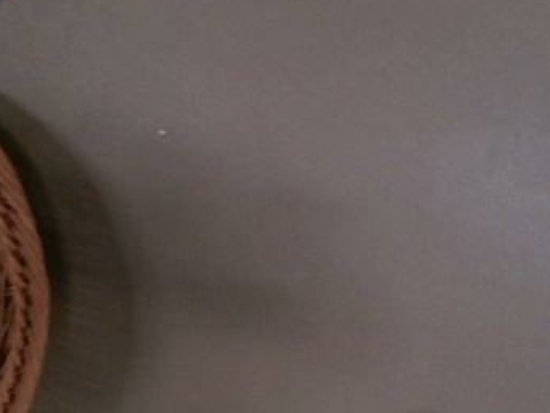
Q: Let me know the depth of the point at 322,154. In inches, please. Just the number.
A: 14.4
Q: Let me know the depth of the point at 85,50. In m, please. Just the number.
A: 0.380
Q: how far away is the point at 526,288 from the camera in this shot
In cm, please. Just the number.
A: 35.6
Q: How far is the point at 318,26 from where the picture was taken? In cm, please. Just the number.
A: 36.2
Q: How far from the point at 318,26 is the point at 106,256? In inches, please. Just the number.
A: 7.4
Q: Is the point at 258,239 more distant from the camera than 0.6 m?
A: nope
